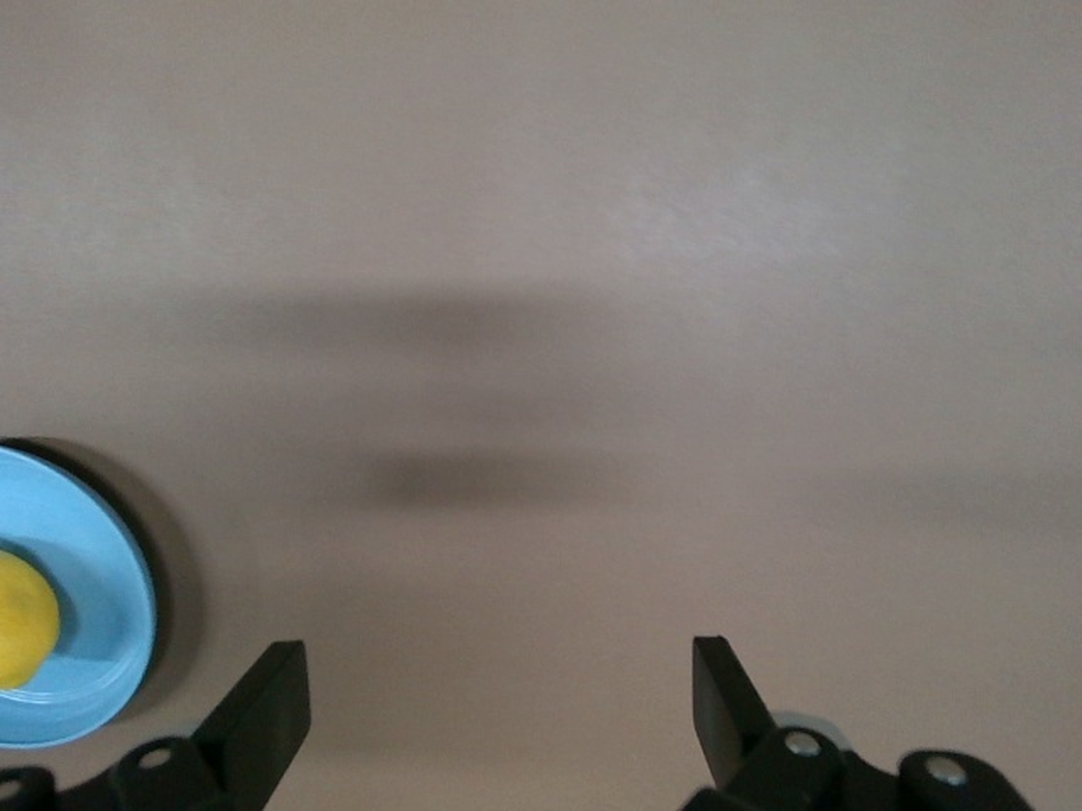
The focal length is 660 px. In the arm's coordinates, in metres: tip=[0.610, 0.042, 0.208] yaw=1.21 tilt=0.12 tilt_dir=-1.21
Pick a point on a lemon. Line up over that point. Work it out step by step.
Lemon: at (27, 600)
Going straight down, the gripper lands at: (554, 442)
Error right in the picture ≈ -0.307 m
Error up in the picture ≈ -0.091 m
Picture right, in the arm's axes = (cos(yaw), sin(yaw)) = (cos(1.21), sin(1.21)) = (0.353, 0.936)
Picture up, in the arm's axes = (-sin(yaw), cos(yaw)) = (-0.936, 0.353)
Move = error right × picture right + error up × picture up = -0.307 × (0.353, 0.936) + (-0.091) × (-0.936, 0.353) = (-0.023, -0.319) m
Target = tip + move = (0.610, 0.042) + (-0.023, -0.319) = (0.587, -0.277) m
Length of the move = √((-0.023)² + (-0.319)²) = 0.320 m
Lined up before the move (within 0.02 m)? 0.320 ≥ 0.02, so no
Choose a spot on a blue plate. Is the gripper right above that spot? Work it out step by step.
Blue plate: at (58, 524)
Going straight down, the gripper lands at: (554, 442)
Error right in the picture ≈ -0.304 m
Error up in the picture ≈ -0.054 m
Picture right, in the arm's axes = (cos(yaw), sin(yaw)) = (cos(1.21), sin(1.21)) = (0.353, 0.936)
Picture up, in the arm's axes = (-sin(yaw), cos(yaw)) = (-0.936, 0.353)
Move = error right × picture right + error up × picture up = -0.304 × (0.353, 0.936) + (-0.054) × (-0.936, 0.353) = (-0.057, -0.304) m
Target = tip + move = (0.610, 0.042) + (-0.057, -0.304) = (0.553, -0.262) m
Length of the move = √((-0.057)² + (-0.304)²) = 0.309 m
Lined up (within 0.02 m)? 0.309 ≥ 0.02, so no
